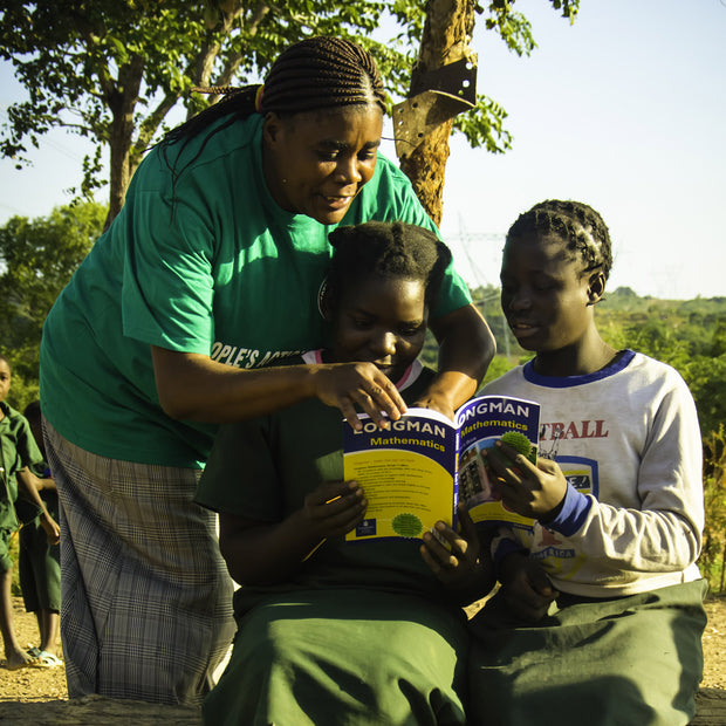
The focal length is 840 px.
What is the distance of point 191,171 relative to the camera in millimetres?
2324

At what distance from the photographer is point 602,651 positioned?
202cm

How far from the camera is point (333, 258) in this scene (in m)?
2.57

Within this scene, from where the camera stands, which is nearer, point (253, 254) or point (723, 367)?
point (253, 254)

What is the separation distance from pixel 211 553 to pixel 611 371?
1.36 m

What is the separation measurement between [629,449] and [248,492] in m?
1.03

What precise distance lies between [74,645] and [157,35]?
25.6ft

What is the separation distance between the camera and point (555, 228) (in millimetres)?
2502

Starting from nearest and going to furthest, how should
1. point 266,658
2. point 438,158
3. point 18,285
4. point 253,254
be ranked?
1. point 266,658
2. point 253,254
3. point 438,158
4. point 18,285

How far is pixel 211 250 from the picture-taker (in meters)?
2.33

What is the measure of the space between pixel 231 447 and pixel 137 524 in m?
0.65

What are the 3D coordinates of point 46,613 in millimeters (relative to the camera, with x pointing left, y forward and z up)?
(2320, 6172, -1831)

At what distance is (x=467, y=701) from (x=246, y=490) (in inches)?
30.0

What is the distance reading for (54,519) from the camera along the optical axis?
21.9 ft

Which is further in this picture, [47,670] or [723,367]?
[723,367]

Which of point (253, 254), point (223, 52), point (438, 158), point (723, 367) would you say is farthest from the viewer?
point (723, 367)

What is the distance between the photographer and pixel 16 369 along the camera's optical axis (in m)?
25.5

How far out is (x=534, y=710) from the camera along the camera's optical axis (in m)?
1.92

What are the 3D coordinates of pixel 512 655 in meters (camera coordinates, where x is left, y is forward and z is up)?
(-0.37, 2.11, -0.73)

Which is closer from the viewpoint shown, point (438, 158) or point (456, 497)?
point (456, 497)

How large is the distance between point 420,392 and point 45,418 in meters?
1.33

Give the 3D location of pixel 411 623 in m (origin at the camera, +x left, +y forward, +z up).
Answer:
(-0.12, 2.02, -0.62)

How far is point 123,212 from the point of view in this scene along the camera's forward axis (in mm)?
2508
